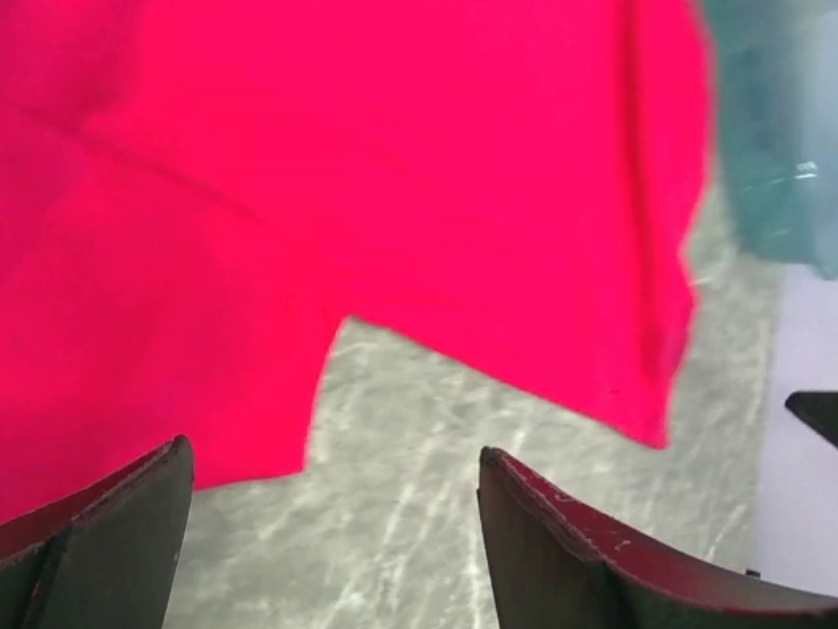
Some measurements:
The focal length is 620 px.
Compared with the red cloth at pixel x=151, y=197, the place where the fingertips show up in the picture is lower.
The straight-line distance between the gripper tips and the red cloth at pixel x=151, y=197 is 18.2 centimeters.
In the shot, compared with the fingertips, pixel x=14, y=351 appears higher.
